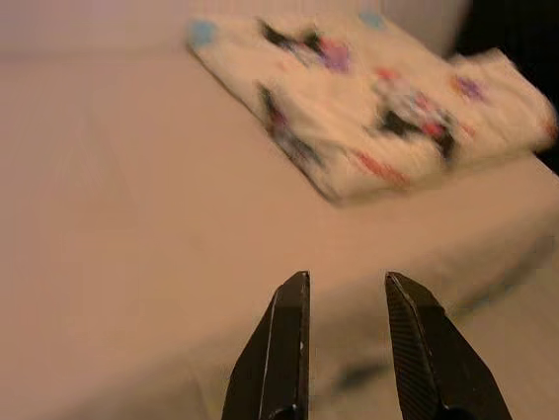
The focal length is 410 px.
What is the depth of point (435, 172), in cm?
80.0
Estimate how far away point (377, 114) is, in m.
0.81
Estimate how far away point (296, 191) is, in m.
0.71
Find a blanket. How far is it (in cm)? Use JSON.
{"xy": [375, 110], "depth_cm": 81.7}
